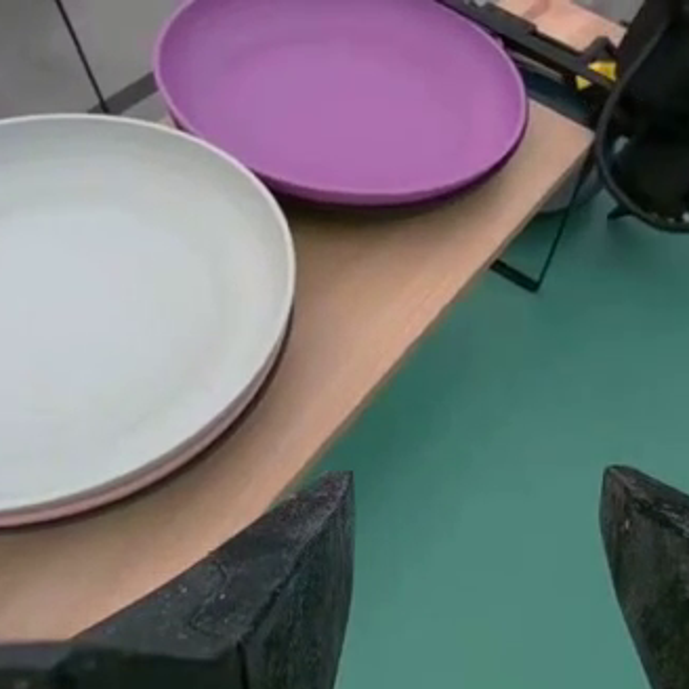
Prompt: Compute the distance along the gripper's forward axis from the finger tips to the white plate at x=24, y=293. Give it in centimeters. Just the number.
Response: 18.1

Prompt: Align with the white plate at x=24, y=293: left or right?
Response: left

